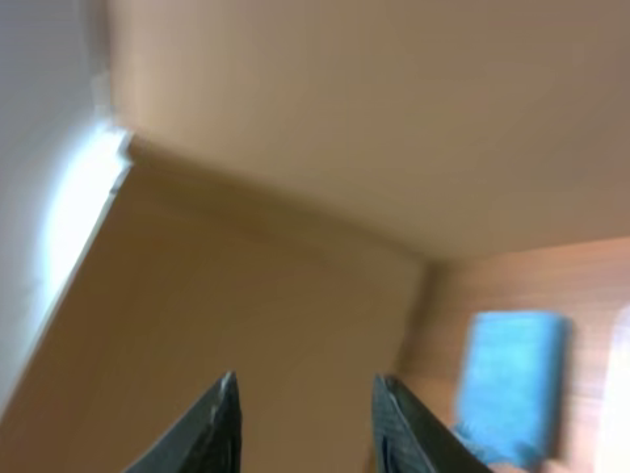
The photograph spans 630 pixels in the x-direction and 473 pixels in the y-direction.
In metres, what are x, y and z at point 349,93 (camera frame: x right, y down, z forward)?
(0.045, -0.184, 0.548)

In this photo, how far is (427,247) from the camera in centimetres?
98.3

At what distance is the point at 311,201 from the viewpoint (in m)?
0.97

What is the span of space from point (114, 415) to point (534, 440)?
747 mm

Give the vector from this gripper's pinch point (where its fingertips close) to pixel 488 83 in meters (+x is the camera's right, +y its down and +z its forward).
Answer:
(0.182, -0.195, 0.348)

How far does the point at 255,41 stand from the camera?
0.52 m

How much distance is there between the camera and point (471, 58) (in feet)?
1.39

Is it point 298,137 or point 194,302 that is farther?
point 194,302

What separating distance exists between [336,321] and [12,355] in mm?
720

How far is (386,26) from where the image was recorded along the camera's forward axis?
432mm

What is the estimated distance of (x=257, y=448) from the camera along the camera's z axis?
2.961 ft

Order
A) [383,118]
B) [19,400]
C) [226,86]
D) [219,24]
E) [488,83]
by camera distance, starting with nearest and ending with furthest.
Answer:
[488,83] < [219,24] < [383,118] < [226,86] < [19,400]

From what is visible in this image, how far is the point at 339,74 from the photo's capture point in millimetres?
520

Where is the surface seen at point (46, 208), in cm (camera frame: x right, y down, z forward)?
(-60.6, -6.4, 95.7)

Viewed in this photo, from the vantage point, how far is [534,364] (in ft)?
2.11

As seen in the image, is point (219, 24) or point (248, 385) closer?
point (219, 24)

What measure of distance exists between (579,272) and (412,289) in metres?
0.43

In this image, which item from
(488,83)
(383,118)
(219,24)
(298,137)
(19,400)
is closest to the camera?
(488,83)

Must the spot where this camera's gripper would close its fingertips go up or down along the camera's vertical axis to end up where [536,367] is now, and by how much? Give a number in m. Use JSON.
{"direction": "down", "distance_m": 0.163}

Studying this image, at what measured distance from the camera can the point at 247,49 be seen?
21.15 inches

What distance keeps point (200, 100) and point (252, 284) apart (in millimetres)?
427

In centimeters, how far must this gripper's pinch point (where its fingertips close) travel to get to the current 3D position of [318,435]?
94.2

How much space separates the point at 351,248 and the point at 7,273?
764mm

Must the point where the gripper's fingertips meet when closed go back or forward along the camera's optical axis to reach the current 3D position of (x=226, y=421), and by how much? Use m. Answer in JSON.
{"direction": "back", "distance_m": 0.020}

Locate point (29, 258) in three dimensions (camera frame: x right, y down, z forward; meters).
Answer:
(-0.637, 0.048, 0.944)

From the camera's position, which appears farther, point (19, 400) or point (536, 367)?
point (19, 400)

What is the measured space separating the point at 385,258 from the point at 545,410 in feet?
1.72
